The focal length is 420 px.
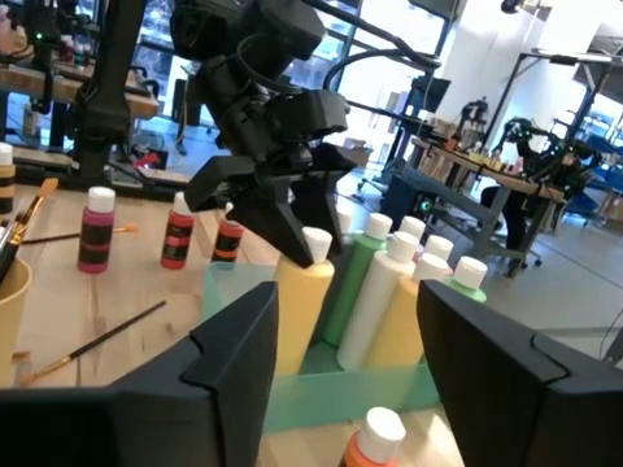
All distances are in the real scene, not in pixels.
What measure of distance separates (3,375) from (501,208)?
341.6 cm

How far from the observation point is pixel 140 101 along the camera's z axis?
1615 mm

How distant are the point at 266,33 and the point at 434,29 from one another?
5314 mm

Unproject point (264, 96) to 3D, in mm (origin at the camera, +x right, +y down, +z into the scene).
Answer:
(-42, -123, 377)

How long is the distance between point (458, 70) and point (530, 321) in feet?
11.032

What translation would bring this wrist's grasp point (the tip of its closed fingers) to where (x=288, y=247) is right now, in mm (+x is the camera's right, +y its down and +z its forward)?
(-31, -6, 240)

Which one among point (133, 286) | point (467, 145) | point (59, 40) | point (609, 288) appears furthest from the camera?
point (609, 288)

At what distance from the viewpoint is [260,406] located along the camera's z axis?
8.6 cm

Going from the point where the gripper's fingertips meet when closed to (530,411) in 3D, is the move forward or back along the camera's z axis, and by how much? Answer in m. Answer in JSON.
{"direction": "back", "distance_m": 0.046}

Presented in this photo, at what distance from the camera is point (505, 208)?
341.5 centimetres

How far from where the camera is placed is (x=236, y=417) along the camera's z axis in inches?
2.68

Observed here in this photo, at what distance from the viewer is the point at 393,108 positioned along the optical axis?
4.585 m

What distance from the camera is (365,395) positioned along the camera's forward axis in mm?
386

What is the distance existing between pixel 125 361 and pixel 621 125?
6.331 meters

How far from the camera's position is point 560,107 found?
4564 mm

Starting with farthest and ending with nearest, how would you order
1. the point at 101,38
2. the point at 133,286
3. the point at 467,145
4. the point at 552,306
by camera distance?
the point at 467,145 → the point at 552,306 → the point at 101,38 → the point at 133,286

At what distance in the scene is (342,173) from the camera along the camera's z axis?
0.411 meters

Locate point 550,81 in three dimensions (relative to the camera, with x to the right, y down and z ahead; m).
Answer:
(2.628, -1.674, 4.528)

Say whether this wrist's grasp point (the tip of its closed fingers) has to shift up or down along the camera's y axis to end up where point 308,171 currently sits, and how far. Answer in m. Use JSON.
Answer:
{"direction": "up", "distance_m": 0.076}

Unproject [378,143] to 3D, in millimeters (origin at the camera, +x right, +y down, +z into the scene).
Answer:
(820, -1107, 5148)

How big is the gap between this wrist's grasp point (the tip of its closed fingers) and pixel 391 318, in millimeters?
314

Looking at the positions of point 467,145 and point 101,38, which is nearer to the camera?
point 101,38

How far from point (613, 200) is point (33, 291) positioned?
627.3 centimetres

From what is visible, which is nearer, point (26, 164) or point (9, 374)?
point (9, 374)

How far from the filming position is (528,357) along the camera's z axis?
0.219ft

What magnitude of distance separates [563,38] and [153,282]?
18.083 ft

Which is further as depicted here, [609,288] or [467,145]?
[609,288]
